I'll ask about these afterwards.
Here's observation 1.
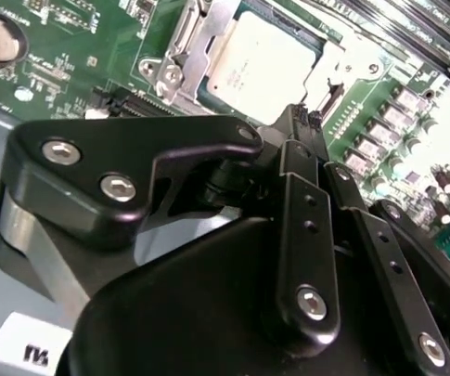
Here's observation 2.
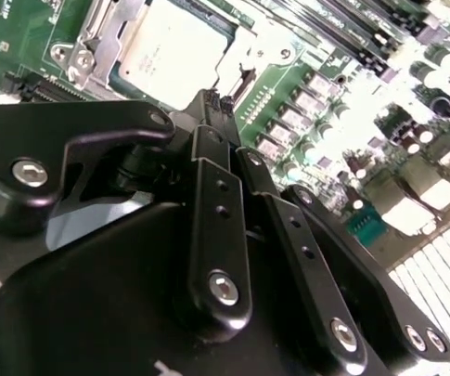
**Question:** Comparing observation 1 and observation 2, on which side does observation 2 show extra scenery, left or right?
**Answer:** right

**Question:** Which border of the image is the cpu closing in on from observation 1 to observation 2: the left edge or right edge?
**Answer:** left edge

